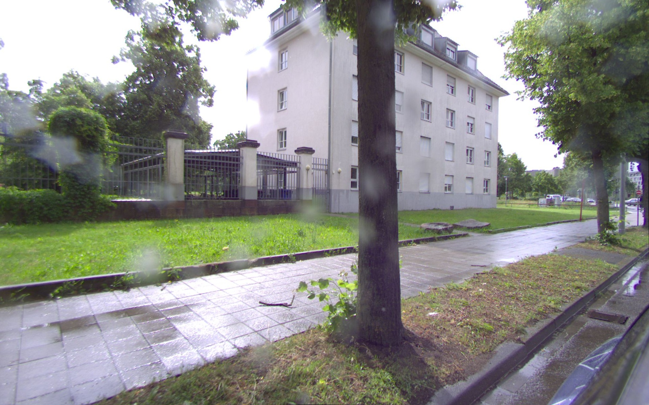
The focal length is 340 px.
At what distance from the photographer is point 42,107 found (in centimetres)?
2507

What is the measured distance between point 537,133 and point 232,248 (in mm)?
11156

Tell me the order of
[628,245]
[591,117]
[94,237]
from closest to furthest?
[94,237], [591,117], [628,245]

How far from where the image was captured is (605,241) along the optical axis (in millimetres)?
10119

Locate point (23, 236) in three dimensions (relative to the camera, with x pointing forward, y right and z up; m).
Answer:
(8.14, -7.18, -0.89)

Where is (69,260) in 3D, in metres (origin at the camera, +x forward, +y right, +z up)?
(5.82, -4.35, -1.04)

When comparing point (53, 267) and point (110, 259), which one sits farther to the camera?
point (110, 259)

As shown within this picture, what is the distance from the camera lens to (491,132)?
3370 centimetres

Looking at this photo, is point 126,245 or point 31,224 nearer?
point 126,245

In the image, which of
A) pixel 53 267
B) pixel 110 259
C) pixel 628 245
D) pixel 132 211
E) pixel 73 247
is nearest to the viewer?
pixel 53 267

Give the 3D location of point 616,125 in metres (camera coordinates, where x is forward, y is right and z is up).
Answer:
(9.13, 8.07, 1.93)

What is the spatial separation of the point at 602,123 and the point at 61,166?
17.0 metres

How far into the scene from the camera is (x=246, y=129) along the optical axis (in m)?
27.2

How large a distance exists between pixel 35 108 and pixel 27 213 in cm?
1945

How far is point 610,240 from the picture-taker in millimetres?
10155

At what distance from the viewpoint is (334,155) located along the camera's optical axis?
19597 mm

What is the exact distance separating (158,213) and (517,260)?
1230 centimetres

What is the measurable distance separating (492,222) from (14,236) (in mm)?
17136

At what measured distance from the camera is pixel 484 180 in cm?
3249

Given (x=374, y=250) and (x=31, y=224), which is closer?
(x=374, y=250)

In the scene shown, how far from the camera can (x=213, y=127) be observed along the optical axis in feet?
109

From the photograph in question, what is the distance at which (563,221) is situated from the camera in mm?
18437

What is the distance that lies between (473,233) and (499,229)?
2.09 meters
